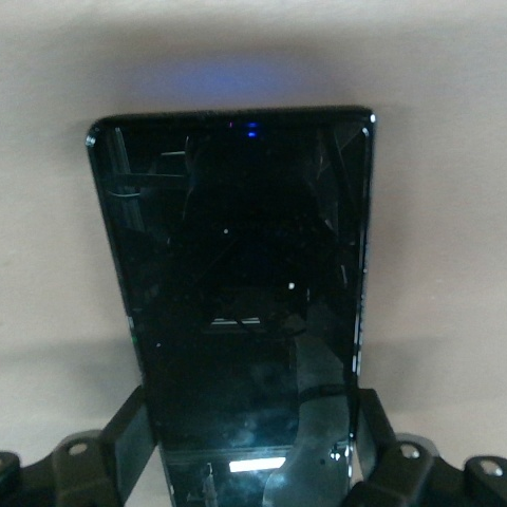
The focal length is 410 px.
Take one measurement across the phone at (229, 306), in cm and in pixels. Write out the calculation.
Real span ≈ 6.8 cm
Edge pixels: (125, 306), (362, 306)
Span in the image = 362 - 125 = 237 px
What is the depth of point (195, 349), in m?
0.122
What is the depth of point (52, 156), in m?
0.109
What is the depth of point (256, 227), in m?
0.106
